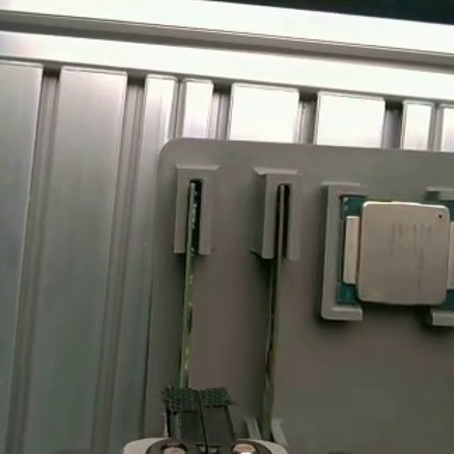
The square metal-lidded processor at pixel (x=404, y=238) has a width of 37 millimeters.
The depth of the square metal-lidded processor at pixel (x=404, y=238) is 232 millimeters.
